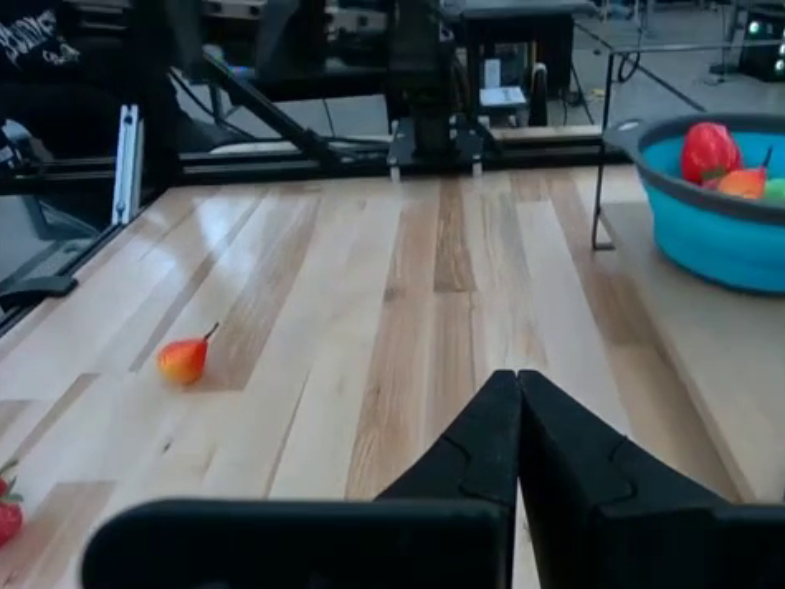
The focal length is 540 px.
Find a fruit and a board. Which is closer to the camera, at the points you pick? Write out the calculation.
Fruit: pixel (709, 158), depth ≈ 41.7 cm
Board: pixel (757, 349), depth ≈ 32.3 cm
Depths: 32.3 < 41.7
Answer: board
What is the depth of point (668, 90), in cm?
352.3
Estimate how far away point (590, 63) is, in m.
3.940
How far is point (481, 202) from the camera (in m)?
0.633
